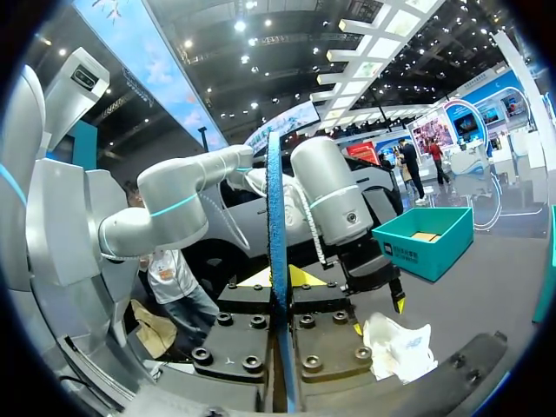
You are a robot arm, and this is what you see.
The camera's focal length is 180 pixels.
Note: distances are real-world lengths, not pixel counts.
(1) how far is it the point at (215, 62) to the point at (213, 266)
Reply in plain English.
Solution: I get 5.03 metres.
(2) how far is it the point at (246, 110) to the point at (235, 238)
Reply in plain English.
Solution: I get 5.20 metres.
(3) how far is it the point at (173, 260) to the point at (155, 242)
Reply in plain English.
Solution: I get 1.00 metres.
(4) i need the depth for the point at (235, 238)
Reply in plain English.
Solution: Maybe 2.63 metres.
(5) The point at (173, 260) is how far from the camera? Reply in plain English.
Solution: About 1.11 metres from the camera.
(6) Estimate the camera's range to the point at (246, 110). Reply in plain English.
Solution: Estimated at 6.09 metres.
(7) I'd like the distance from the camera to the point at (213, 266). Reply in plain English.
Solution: The point at (213, 266) sits about 2.59 metres away.
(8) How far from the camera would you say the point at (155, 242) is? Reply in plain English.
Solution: I'd estimate 0.32 metres.
